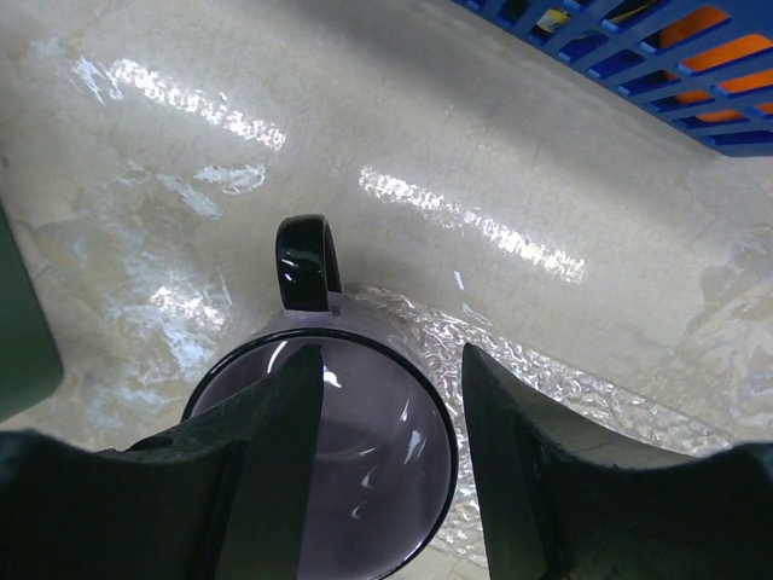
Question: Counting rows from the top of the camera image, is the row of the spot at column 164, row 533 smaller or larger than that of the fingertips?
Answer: The row number is larger for the spot at column 164, row 533.

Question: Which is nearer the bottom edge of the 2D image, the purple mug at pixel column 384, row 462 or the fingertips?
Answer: The purple mug at pixel column 384, row 462 is closer to the bottom edge than the fingertips.

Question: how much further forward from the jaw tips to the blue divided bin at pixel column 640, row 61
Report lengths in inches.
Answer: Looks like 3.9 inches.

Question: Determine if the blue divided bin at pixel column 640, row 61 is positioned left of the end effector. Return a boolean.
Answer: false

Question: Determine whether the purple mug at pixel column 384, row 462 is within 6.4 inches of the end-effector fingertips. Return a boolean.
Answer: true

